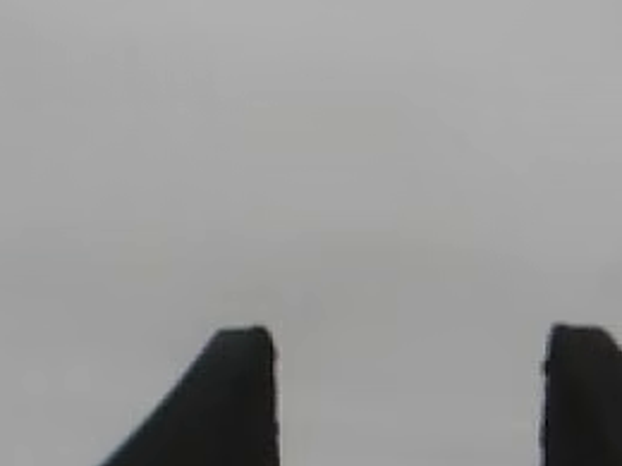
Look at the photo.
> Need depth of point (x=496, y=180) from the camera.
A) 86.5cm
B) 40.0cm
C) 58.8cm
B)
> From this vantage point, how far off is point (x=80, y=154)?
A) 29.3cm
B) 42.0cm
B)
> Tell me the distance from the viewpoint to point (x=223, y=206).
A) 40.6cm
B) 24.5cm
A)
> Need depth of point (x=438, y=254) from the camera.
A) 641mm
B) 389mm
B)
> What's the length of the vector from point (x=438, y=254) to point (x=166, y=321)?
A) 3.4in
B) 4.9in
A)
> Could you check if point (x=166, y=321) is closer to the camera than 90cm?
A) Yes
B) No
A)
